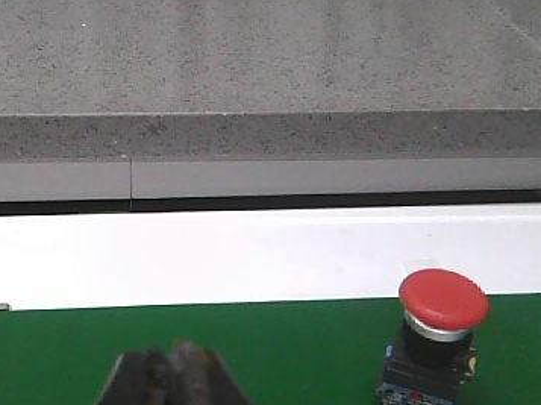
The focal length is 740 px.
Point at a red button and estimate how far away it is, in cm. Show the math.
Pixel: (443, 299)
Edge pixels: (402, 299), (487, 299)
Size in pixels = 487 - 402 = 85 px
Physical size ≈ 3.7 cm
Depth = focal length · physical size / size in pixels = 740 · 3.7 / 85 = 32.2 cm
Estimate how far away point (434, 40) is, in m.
0.711
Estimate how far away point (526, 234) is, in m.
0.618
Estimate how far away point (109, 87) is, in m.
0.617
